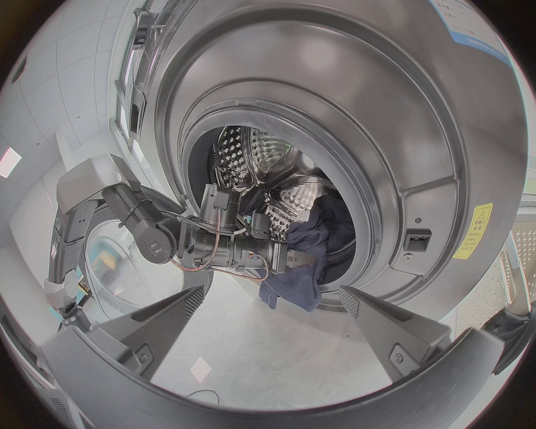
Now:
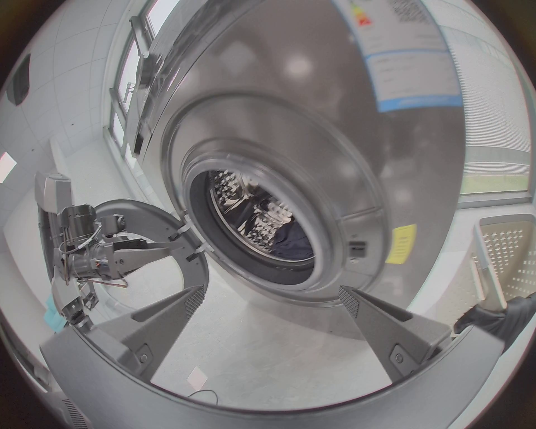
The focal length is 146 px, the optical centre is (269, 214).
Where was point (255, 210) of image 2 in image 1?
[266, 199]
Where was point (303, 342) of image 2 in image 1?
[314, 345]
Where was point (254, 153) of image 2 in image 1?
[280, 93]
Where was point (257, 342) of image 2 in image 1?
[264, 342]
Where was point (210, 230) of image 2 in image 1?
hidden
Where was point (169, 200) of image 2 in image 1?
[168, 183]
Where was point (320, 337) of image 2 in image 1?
[333, 340]
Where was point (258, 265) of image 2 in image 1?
hidden
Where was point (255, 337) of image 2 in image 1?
[262, 337]
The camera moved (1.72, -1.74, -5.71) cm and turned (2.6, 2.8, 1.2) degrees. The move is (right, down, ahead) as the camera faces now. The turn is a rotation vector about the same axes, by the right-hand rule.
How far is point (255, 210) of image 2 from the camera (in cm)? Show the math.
Same point in image 1: (266, 199)
Lens distortion: small
With the camera's turn undone = (266, 199) rotated by (-2.6, -2.8, -1.2) degrees = (259, 206)
Parallax in x = 259 - 255 = 4 px, too small to triangulate
Estimated depth ≈ 63.1 cm
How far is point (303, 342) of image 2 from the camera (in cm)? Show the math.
Same point in image 1: (314, 345)
Lens distortion: too large to triangulate
Estimated depth ≈ 40.8 cm
